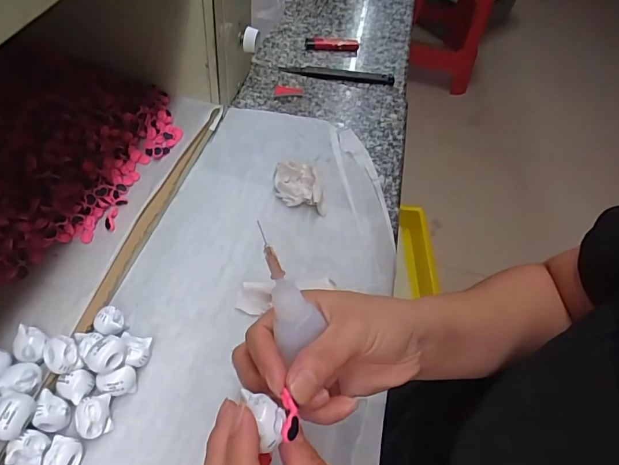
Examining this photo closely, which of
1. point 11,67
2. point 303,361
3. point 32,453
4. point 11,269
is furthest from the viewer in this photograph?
point 11,67

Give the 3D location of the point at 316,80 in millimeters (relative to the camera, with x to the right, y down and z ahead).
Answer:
(9, -208, 584)

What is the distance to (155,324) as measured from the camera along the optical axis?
12.94 inches

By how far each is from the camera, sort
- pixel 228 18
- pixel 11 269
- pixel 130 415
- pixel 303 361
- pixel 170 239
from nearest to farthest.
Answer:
pixel 303 361 → pixel 130 415 → pixel 11 269 → pixel 170 239 → pixel 228 18

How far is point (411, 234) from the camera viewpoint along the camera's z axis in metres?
1.480

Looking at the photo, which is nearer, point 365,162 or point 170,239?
point 170,239

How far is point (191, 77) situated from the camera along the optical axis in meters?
0.474

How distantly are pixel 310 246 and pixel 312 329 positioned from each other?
7.26 inches

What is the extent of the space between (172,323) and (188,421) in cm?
7.8

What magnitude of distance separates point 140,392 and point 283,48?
52.6 centimetres

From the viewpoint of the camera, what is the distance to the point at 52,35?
0.429m

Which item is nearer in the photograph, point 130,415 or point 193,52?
point 130,415

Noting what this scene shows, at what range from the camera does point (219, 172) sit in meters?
0.440

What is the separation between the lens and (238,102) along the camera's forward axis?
1.726 feet

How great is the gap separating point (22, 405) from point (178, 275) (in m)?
0.140

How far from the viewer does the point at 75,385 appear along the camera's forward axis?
0.280 m

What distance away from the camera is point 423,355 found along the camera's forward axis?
0.253 meters

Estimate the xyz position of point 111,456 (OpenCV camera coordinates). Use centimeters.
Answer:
(-12.8, 14.5, 26.9)

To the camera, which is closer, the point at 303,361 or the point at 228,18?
the point at 303,361

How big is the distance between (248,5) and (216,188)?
0.781 ft

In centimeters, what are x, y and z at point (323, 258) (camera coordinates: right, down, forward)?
(1.3, 2.4, 39.3)

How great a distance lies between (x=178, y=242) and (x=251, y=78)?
28.6 centimetres

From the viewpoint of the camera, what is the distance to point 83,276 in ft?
1.088
